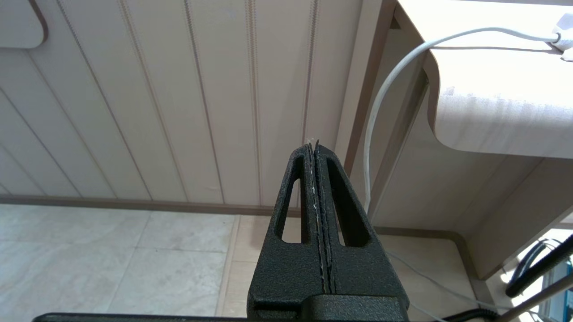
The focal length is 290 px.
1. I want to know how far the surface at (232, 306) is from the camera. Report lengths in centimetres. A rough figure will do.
Approximately 75 cm.
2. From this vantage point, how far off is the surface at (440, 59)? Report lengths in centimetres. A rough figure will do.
Roughly 24 cm.
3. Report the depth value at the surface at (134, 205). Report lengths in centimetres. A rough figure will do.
Roughly 93 cm.
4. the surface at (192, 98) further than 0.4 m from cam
Yes.
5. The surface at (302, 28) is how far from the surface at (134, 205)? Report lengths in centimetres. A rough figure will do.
I'd say 75 cm.
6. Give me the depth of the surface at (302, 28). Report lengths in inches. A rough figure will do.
I'd say 22 in.
